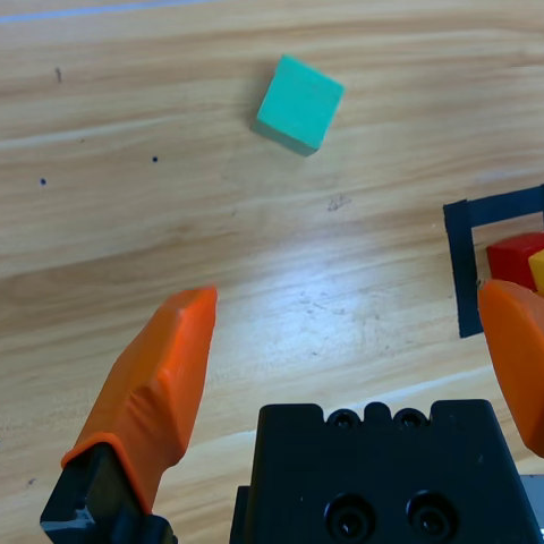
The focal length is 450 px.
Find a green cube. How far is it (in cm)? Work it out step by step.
Pixel: (300, 103)
Endpoints: (266, 91), (331, 122)
Size in the image = √((331 - 266)² + (122 - 91)²) = 72 px
Actual size ≈ 4.0 cm
Depth = focal length · actual size / size in the image = 450 · 4.0 / 72 = 25.0 cm
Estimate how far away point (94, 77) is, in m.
0.265
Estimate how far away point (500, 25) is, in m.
0.315
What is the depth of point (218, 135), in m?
0.284
